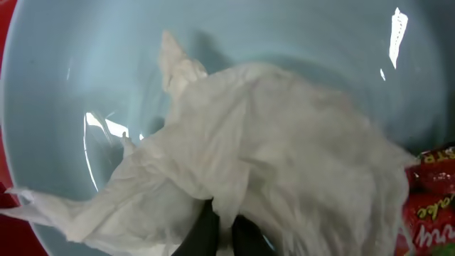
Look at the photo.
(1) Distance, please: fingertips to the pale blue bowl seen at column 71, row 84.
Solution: 8.5cm.
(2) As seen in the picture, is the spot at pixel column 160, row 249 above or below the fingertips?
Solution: Below.
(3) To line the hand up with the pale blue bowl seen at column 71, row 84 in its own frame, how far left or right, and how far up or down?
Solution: Left: 6.6cm, up: 4.6cm.
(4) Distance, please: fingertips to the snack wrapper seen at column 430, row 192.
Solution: 7.6cm.
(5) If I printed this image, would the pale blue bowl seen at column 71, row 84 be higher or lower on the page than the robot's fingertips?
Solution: Higher.
